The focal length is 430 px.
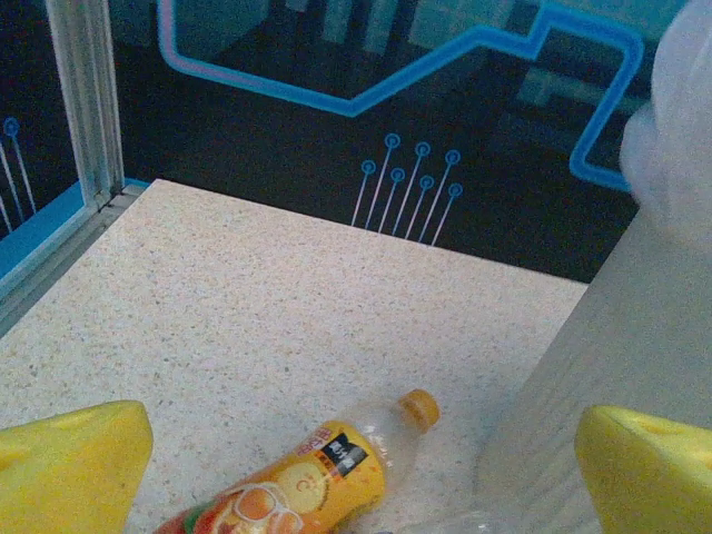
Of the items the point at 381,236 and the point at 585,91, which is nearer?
the point at 585,91

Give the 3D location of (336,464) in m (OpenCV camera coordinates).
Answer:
(-0.012, 0.119, 0.260)

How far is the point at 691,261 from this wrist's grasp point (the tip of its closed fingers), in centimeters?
15.9

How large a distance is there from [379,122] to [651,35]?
278mm

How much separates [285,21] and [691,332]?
43.2 cm

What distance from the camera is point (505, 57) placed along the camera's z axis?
439 millimetres

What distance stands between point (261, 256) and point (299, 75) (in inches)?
7.89

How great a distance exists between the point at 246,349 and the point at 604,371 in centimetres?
27.6

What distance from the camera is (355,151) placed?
0.511m

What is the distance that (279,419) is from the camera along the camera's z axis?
1.105ft

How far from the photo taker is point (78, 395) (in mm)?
313

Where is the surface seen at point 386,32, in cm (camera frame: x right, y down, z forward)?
(3.1, -23.5, 43.4)

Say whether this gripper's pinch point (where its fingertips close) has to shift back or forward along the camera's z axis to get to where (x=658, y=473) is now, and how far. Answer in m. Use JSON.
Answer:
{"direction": "back", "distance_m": 0.024}

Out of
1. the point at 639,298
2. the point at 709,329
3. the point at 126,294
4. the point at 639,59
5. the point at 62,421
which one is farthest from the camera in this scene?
the point at 639,59

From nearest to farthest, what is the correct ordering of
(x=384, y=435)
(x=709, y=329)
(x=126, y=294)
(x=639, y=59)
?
(x=709, y=329), (x=384, y=435), (x=126, y=294), (x=639, y=59)

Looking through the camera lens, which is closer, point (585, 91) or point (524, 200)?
point (585, 91)

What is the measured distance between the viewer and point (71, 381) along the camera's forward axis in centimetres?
32.0

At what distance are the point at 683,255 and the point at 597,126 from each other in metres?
0.358

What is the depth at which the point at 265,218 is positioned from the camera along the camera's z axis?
53.6 cm

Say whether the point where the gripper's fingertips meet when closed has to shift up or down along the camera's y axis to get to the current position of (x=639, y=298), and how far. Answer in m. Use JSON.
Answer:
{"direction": "up", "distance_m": 0.019}

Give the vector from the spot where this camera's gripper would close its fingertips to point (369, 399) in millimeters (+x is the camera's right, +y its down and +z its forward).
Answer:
(11, 80, 276)

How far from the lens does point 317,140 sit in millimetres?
507

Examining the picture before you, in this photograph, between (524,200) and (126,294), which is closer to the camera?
(126,294)

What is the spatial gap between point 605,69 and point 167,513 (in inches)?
21.46

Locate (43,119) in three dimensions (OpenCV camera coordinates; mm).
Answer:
(-314, -148, 431)

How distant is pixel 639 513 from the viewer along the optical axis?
7.4 centimetres

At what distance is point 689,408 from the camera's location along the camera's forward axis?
0.167 m
